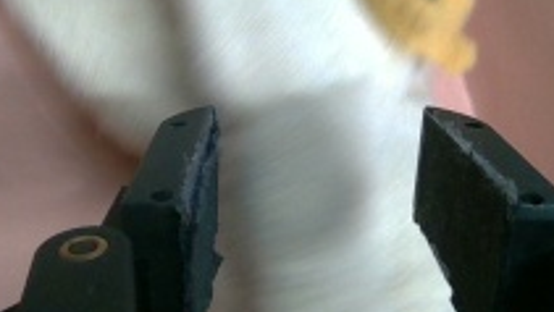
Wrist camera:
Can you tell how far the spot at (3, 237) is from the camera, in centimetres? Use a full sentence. The spot at (3, 237) appears at a camera distance of 14.2 centimetres.
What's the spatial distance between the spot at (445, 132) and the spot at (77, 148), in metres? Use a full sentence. The spot at (445, 132) and the spot at (77, 148) sit about 0.099 metres from each other.
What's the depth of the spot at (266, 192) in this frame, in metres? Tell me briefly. The spot at (266, 192) sits 0.121 metres from the camera.
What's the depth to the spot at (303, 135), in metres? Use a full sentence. From the lens, the spot at (303, 135) is about 0.125 metres away.
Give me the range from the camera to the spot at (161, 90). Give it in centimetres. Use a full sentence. From the viewpoint of this photo, the spot at (161, 90) is 13.8 centimetres away.
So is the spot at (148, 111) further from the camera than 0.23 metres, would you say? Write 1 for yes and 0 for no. 0
